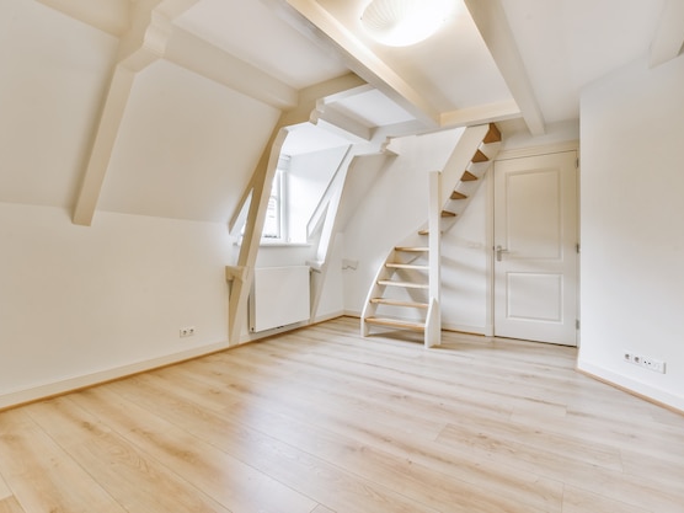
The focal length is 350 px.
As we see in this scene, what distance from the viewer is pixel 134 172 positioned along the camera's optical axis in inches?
99.1

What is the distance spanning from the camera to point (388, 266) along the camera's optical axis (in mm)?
4159

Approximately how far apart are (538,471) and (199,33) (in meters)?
2.92

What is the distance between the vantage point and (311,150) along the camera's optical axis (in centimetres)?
438

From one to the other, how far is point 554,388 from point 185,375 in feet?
9.07

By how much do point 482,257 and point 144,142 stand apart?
345cm

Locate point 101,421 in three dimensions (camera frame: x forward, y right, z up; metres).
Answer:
(2.01, -1.40, -0.96)

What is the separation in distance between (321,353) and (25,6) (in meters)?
2.99

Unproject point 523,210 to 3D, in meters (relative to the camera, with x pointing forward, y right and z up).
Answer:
(3.72, 1.93, 0.48)

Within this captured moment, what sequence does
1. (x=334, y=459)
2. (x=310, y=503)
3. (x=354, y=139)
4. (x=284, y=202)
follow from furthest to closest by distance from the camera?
(x=284, y=202) → (x=354, y=139) → (x=334, y=459) → (x=310, y=503)

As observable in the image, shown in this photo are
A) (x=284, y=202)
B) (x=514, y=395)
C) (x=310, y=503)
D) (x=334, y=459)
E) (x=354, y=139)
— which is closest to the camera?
(x=310, y=503)

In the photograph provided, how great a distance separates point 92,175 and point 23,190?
0.40 m

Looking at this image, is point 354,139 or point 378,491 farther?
point 354,139

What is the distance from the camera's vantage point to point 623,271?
2449mm

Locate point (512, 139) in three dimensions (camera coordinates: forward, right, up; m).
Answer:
(3.77, 1.83, 1.26)

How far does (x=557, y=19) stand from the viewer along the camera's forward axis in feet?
6.23

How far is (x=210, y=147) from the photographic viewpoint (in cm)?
278

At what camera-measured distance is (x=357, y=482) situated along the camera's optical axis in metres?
1.49

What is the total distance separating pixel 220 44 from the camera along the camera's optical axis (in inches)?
86.4

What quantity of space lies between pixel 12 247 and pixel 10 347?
0.63 meters

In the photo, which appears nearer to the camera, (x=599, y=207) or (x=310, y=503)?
(x=310, y=503)

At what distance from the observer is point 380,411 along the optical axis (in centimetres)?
215

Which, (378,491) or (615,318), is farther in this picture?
(615,318)
